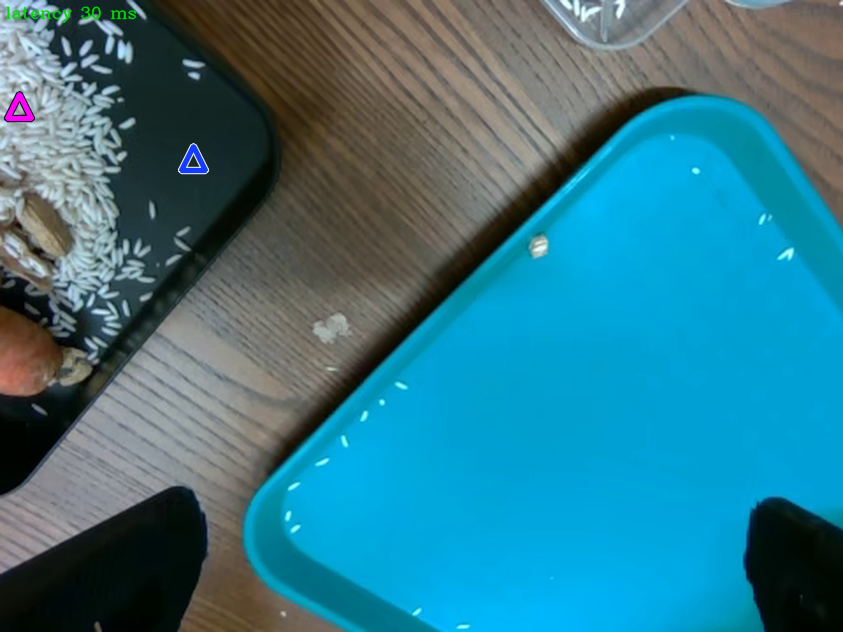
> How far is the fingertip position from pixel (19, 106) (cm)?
~21.0 centimetres
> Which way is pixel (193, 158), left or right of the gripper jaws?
Left
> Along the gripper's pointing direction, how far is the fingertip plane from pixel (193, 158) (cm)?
~14.3 centimetres
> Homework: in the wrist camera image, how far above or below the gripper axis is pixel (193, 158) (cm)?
Up: 3.3 centimetres
